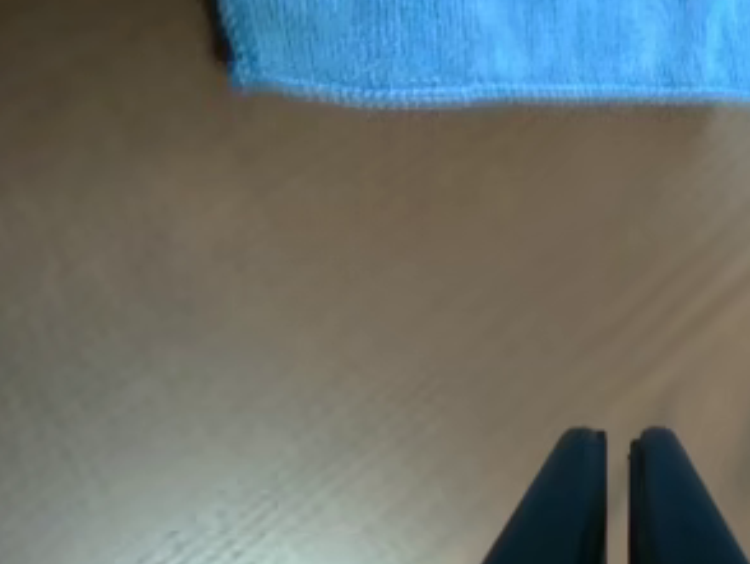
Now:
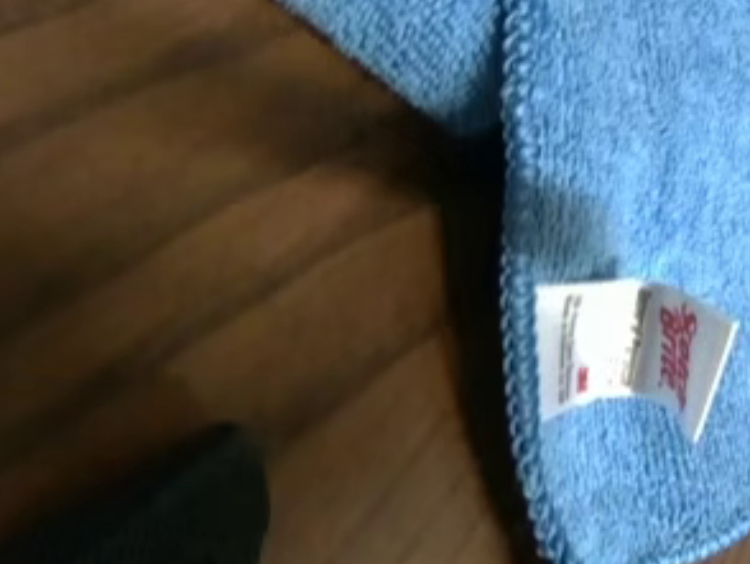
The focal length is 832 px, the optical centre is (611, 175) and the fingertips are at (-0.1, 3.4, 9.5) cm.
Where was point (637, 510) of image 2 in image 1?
[337, 44]
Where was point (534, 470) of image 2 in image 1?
out of view
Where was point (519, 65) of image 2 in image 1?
out of view
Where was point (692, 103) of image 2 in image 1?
out of view
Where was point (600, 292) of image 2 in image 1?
out of view
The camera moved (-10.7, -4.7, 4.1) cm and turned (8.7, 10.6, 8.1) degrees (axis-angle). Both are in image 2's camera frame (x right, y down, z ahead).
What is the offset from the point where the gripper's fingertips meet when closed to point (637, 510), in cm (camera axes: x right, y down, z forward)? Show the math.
Same point in image 1: (337, 44)
Lens distortion: small
Corrected for the turn = (337, 44) rotated by (-8.7, -10.6, -8.1) degrees = (149, 220)
Parallax in x = 149 - 637 = -488 px
Pixels from centre = 149 - 611 = -462 px
Depth = (focal length * move right - pixels from centre * move ahead) / parallax = (832 * (-10.7) - (-462) * 4.1) / (-488) = (-8902.4 - (-1894.2)) / (-488) = -7008.2 / (-488) = 14.4 cm
Right of the camera = (x - centre x) * depth / focal length = (637 - 611) * 14.4 / 832 = 0.5 cm
Down from the camera = (y - centre y) * depth / focal length = (510 - 175) * 14.4 / 832 = 5.8 cm
Offset = (right, down, depth) - fingertips = (0.5, 5.8, 14.4) - (-0.1, 3.4, 9.5) = (0.6, 2.4, 4.9) cm
Between the fingers? no
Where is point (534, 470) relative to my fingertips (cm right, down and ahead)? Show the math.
Same point in image 1: out of view, so can't triangulate
Depth by eye ~ 12.3 cm
Right of the camera = (x - centre x) * depth / focal length = (534 - 611) * 12.3 / 832 = -1.1 cm
Down from the camera = (y - centre y) * depth / focal length = (470 - 175) * 12.3 / 832 = 4.4 cm
Offset = (right, down, depth) - fingertips = (-1.1, 4.4, 12.3) - (-0.1, 3.4, 9.5) = (-1.0, 1.0, 2.8) cm
Between the fingers? no
